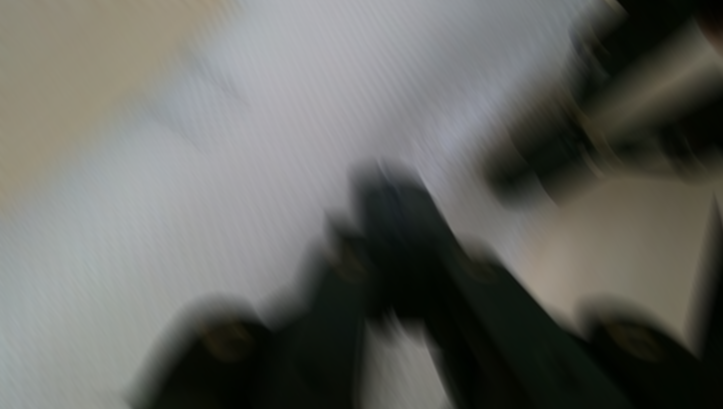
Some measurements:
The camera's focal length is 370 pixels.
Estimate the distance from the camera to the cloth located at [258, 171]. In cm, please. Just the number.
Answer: 17.3
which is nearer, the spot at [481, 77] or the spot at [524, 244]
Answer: spot at [481, 77]
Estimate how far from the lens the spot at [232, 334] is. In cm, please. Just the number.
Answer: 6.3
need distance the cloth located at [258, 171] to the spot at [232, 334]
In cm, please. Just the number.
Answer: 11.9
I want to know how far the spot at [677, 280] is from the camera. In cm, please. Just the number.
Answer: 17.0
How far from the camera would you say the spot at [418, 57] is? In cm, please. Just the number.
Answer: 20.5
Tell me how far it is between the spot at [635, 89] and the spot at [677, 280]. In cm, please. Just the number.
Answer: 11.0
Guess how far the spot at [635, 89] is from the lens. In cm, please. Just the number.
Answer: 21.1
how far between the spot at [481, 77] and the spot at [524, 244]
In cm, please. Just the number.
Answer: 7.8
